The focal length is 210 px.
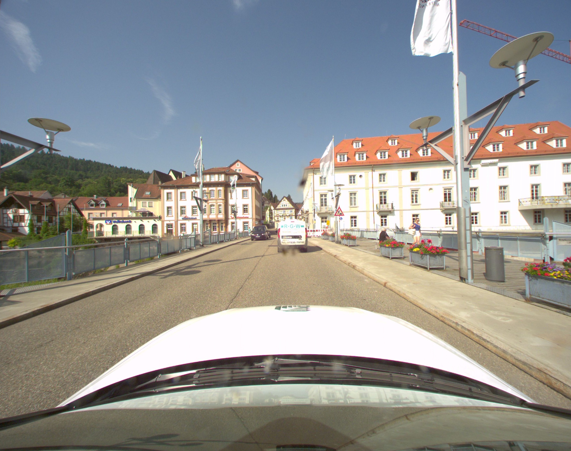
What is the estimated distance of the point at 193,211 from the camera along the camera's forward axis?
4400cm

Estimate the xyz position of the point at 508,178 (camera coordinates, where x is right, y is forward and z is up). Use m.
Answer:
(30.90, 30.10, 6.43)

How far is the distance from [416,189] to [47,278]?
121ft

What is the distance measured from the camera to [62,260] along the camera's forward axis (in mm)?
6212

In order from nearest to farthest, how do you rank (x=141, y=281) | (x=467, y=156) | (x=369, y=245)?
(x=467, y=156) < (x=141, y=281) < (x=369, y=245)

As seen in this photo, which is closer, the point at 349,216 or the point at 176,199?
the point at 349,216

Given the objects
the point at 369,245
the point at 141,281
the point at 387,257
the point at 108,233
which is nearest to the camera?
the point at 141,281

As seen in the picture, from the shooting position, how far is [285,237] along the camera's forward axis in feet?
40.1

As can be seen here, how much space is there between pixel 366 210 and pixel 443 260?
25.9m

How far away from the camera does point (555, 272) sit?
343cm

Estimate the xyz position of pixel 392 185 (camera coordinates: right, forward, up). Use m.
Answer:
(15.41, 32.12, 5.72)

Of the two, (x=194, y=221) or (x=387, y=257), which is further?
(x=194, y=221)

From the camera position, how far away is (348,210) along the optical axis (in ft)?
108

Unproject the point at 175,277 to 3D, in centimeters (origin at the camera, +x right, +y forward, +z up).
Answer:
(-352, 660, -161)

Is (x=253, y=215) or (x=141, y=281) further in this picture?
(x=253, y=215)

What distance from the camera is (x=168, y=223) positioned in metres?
43.8

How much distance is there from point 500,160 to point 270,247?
36.2m

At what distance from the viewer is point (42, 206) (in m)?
49.6

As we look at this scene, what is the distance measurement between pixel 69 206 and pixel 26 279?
71.3 m

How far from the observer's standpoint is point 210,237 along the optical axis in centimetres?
1861

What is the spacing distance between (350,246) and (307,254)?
3922mm

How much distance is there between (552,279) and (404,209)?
3130 centimetres

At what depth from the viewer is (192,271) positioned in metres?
7.40
